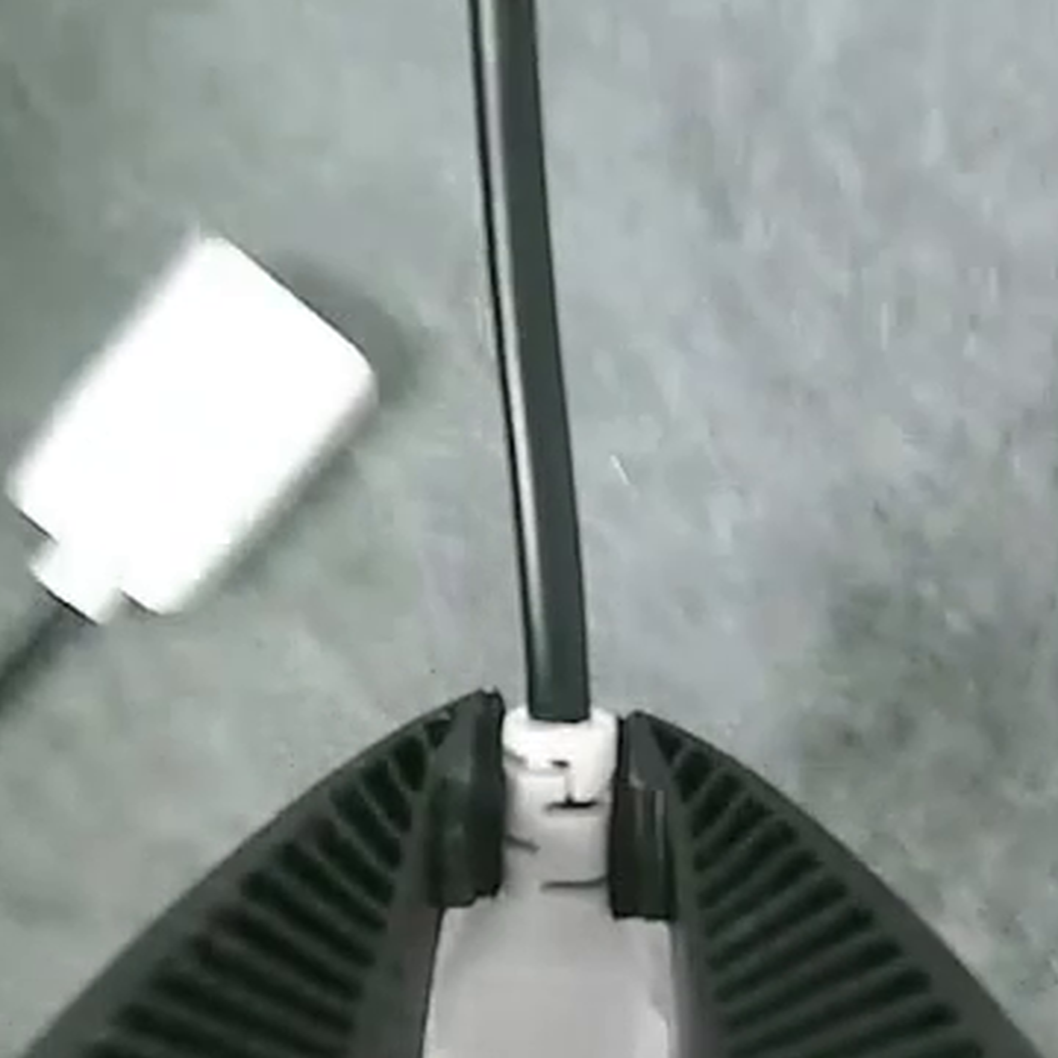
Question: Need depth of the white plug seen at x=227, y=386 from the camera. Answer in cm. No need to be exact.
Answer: 19

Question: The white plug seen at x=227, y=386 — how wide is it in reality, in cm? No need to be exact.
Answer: 3

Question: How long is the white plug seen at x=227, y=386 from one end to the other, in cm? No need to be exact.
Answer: 6

